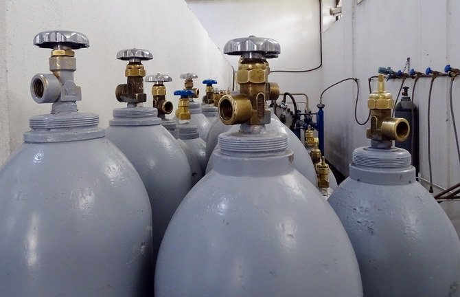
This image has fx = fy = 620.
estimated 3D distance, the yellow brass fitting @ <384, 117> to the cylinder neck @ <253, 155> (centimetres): 29.7
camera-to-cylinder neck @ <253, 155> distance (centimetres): 70.7
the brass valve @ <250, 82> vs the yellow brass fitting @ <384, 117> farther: yellow brass fitting
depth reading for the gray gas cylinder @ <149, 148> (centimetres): 90.0
